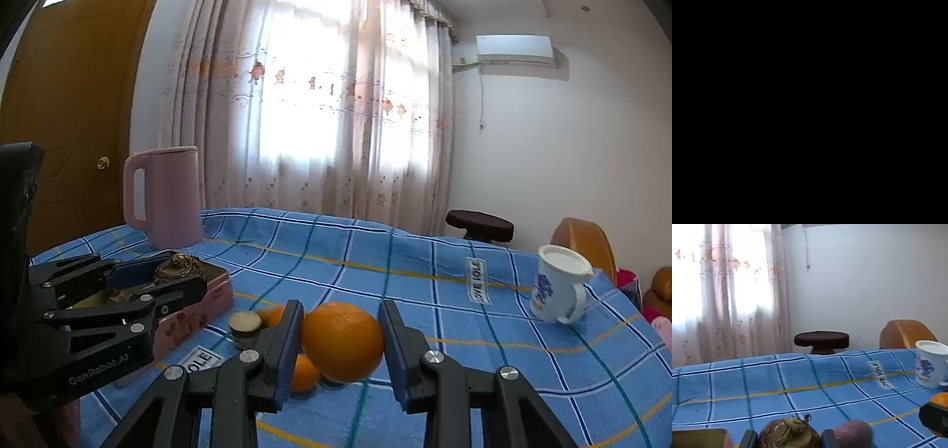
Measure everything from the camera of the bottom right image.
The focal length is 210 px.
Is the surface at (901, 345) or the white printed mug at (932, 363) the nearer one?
the white printed mug at (932, 363)
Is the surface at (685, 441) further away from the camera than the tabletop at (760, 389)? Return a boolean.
false
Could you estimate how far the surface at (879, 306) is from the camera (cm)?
roughly 250.3cm
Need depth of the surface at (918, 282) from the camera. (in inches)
roughly 92.3in
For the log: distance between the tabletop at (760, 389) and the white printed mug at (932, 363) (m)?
roughly 0.397m
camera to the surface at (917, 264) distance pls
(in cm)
roughly 231.3cm
